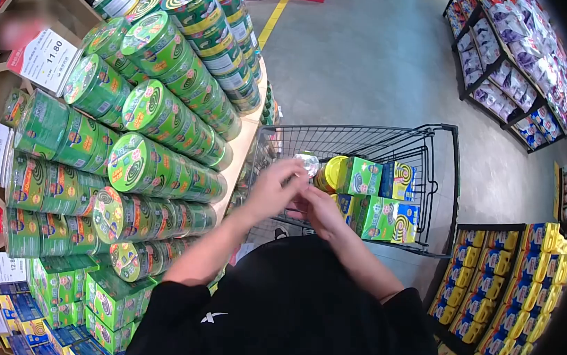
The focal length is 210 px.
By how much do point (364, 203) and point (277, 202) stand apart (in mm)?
351

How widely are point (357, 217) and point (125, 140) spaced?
679 mm

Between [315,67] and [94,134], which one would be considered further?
[315,67]

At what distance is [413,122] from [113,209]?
2003mm

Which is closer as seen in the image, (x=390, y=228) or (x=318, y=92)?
(x=390, y=228)

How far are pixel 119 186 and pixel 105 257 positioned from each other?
324mm

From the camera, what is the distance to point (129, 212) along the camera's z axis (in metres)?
0.368

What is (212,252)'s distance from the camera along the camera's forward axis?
36.3cm

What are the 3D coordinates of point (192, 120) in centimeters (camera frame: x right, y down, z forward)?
(-24.9, -15.6, 53.2)

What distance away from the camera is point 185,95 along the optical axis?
0.506 metres

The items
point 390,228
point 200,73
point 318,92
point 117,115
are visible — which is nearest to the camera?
point 117,115

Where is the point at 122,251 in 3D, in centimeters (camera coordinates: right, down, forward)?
(-43.6, 21.3, 43.5)

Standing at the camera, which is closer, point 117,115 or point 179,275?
point 179,275

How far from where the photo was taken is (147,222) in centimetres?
42.3

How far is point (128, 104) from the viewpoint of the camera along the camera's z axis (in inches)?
15.45

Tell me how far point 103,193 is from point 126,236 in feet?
0.393

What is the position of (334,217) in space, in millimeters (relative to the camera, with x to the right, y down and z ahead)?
(102, 81, 415)

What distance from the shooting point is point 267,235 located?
1478 mm

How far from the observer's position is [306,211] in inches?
19.39

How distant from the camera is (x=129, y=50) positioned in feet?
0.976

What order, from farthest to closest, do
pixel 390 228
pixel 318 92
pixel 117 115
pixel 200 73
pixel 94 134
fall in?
pixel 318 92 → pixel 390 228 → pixel 200 73 → pixel 117 115 → pixel 94 134

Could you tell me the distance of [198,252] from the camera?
0.360m

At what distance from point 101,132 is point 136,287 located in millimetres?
438
